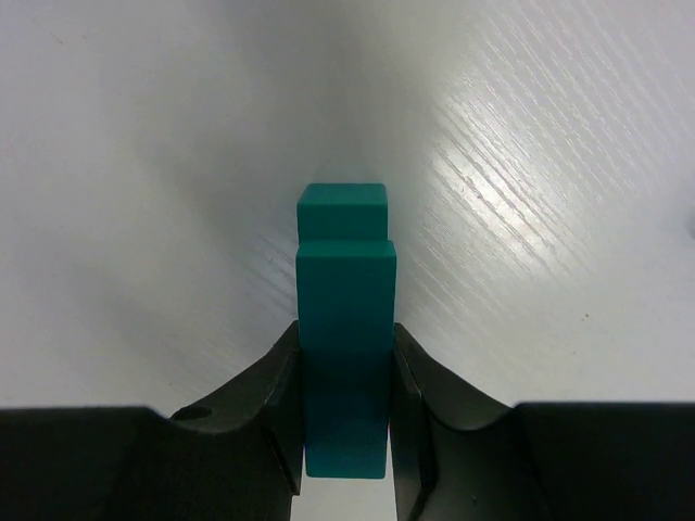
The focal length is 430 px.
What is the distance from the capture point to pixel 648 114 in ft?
0.40

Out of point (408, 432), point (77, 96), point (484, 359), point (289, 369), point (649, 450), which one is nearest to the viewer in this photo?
point (649, 450)

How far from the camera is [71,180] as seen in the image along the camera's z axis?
140 millimetres

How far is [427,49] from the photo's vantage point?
11.9cm

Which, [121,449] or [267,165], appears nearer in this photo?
[121,449]

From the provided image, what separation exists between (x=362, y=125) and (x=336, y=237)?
0.125 feet

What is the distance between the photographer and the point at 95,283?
6.12 inches

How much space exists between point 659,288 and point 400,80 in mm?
112

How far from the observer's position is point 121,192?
5.54 inches

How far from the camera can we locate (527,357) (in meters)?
0.16

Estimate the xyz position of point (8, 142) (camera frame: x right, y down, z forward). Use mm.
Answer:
(-112, -40, 136)

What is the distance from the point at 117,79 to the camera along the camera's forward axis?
0.415 ft

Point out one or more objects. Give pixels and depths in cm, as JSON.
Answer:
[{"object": "held bar", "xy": [344, 358], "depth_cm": 11.6}]

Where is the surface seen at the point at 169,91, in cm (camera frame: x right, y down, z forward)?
(-5.6, -5.2, 12.7)

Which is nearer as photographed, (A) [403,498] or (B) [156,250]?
(A) [403,498]

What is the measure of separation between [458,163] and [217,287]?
0.305 feet

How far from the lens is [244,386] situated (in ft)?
0.29

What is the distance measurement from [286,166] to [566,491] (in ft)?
0.39
